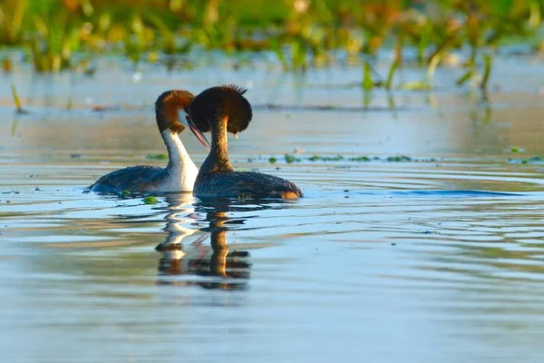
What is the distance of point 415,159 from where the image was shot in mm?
13461

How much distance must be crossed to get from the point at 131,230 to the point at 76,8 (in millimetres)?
25526

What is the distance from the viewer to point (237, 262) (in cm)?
733

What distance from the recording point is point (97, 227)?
8891mm

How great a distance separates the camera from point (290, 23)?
35375mm

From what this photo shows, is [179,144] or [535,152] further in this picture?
[535,152]

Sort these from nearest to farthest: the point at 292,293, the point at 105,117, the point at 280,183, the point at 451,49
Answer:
the point at 292,293, the point at 280,183, the point at 105,117, the point at 451,49

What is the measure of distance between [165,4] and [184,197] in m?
25.1

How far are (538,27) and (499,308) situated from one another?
2988cm

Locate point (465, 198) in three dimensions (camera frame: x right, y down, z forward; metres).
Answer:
(1.43, 0.12, 10.31)

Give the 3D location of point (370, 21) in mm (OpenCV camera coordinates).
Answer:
(2589, -4212, 36781)

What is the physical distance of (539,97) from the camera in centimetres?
2192

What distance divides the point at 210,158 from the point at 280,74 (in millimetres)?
14797

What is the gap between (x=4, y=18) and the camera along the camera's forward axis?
31.7 m

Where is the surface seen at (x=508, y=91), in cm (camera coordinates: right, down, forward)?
(387, -148, 2291)

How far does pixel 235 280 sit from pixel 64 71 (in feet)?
67.4

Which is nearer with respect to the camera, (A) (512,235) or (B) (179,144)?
(A) (512,235)

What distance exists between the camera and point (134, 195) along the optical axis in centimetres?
1109

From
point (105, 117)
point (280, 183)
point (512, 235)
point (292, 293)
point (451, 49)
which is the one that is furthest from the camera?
point (451, 49)

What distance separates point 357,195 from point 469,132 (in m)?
6.11

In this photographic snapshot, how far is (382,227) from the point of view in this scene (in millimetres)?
8711

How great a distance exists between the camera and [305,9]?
36812 mm

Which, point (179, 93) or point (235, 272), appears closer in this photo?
point (235, 272)
